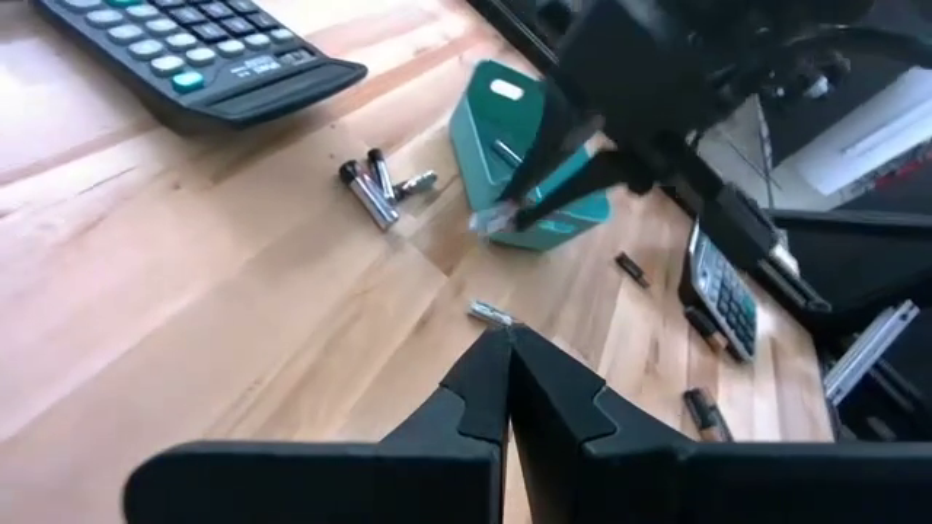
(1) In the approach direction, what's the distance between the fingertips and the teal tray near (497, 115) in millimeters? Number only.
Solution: 356
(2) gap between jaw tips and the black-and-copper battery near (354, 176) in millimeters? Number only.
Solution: 230
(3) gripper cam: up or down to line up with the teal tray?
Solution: up
